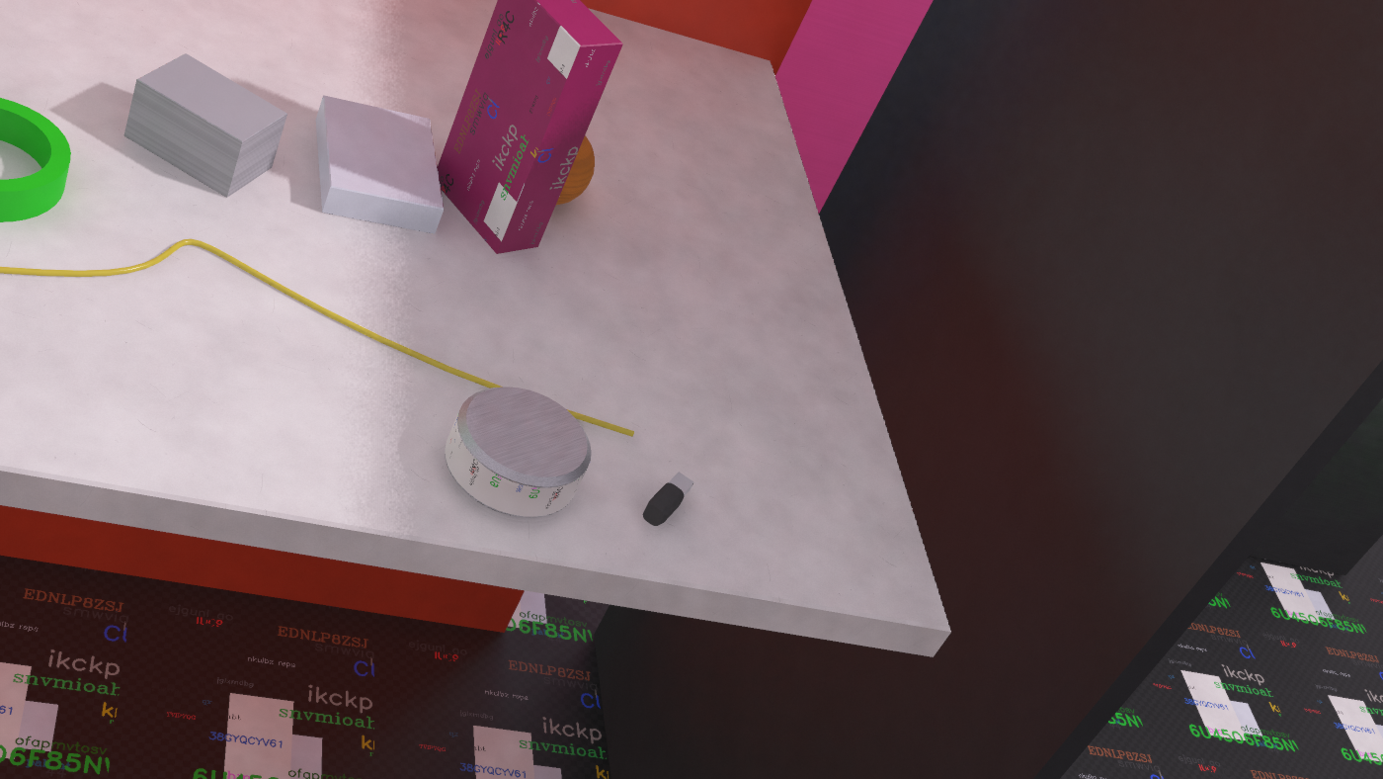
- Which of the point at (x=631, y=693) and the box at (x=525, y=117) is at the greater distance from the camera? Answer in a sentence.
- That would be the point at (x=631, y=693).
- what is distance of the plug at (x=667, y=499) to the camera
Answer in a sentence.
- It's about 107.8 cm away.
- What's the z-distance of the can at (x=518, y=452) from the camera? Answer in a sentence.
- The depth is 102.9 cm.
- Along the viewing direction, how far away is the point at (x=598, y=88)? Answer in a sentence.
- The depth is 116.8 cm.
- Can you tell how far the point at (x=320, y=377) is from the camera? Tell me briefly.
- 106.4 cm.
